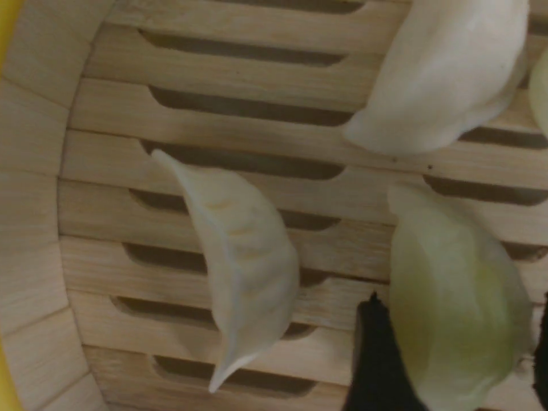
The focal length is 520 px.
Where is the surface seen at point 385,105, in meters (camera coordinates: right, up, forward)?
(0.024, 0.022, 0.115)

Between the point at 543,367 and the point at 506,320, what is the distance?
1.2 cm

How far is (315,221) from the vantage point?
0.128 meters

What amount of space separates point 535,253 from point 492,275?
0.017 meters

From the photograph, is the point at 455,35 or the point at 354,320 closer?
the point at 455,35

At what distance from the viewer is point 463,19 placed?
4.09 inches

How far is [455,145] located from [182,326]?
80 millimetres

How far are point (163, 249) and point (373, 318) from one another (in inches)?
2.27

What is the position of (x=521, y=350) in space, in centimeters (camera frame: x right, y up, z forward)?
(5.4, -3.2, 11.5)

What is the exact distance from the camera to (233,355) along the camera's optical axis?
0.361 feet

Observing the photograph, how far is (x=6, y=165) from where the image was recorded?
0.107 metres

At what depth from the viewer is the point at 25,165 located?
0.115m

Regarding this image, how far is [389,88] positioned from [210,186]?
0.146ft

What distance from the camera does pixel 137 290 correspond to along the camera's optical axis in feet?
0.434

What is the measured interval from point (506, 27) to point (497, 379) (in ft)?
0.239

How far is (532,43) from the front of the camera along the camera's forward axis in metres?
0.119

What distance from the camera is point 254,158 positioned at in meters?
0.129

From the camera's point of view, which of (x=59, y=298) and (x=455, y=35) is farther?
(x=59, y=298)

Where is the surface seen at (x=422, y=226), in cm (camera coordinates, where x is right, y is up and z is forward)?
(3.3, -0.5, 11.6)

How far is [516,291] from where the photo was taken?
4.59 inches
